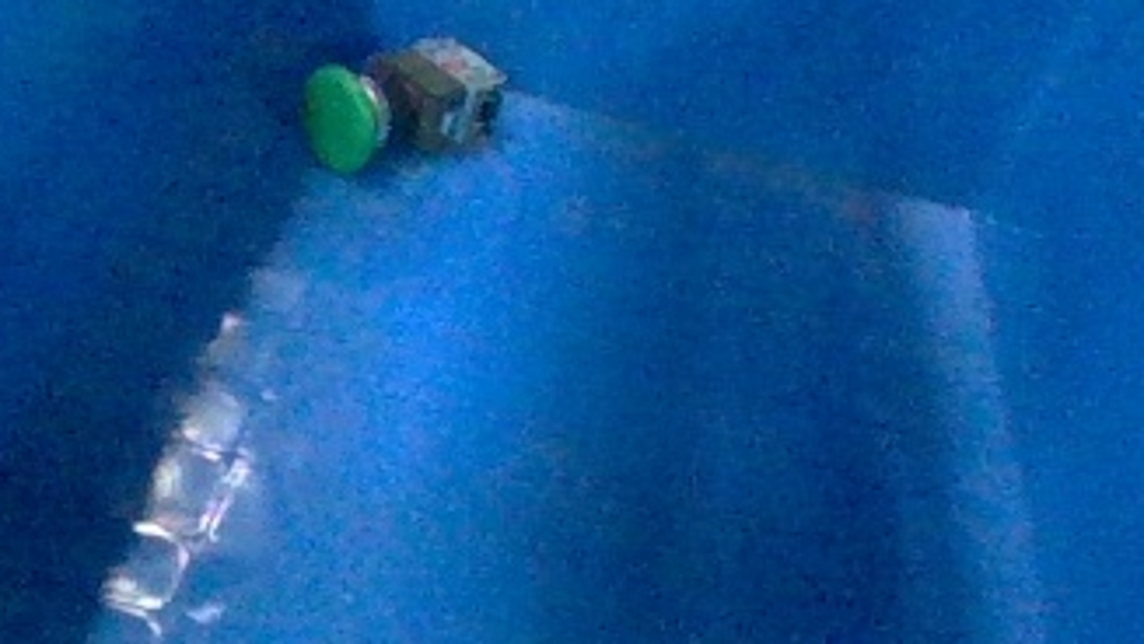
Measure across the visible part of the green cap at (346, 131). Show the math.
Real size ≈ 3.9 cm
Opposite edges: (346, 68), (346, 173)
Size in the image = 173 − 68 = 105 px
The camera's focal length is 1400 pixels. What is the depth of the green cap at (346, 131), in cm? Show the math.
Distance = focal length × real size / size in the image = 1400 × 3.9 / 105 = 52.0 cm
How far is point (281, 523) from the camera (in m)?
0.41
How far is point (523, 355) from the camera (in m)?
0.48
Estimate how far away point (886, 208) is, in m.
0.58
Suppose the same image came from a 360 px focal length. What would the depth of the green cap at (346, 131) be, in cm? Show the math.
Distance = focal length × real size / size in the image = 360 × 3.9 / 105 = 13.4 cm
